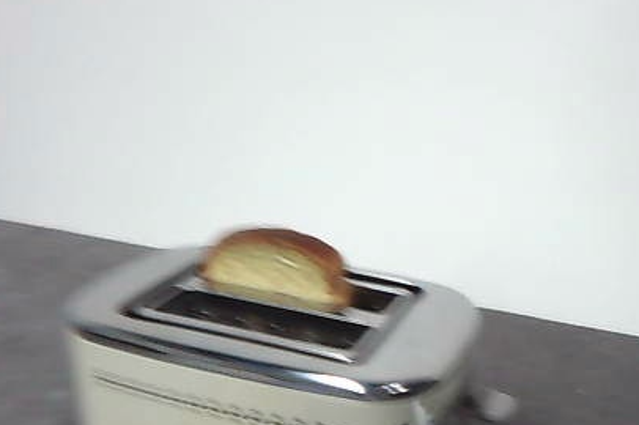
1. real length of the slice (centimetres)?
around 9.5 centimeters
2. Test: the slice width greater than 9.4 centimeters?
no
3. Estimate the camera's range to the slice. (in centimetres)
around 45.6 centimeters
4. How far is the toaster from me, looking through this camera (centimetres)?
around 40.2 centimeters
